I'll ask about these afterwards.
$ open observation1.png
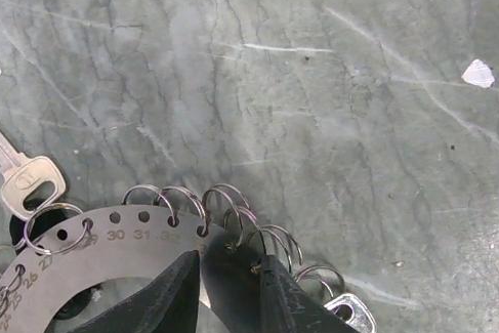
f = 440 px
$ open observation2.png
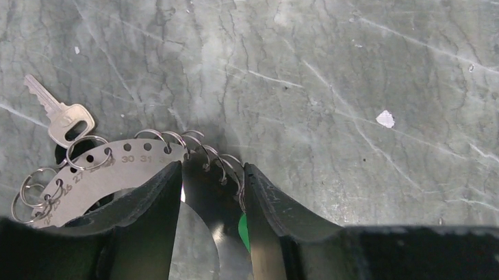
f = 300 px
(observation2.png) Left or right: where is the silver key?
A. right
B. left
B. left
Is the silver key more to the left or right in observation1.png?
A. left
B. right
B. right
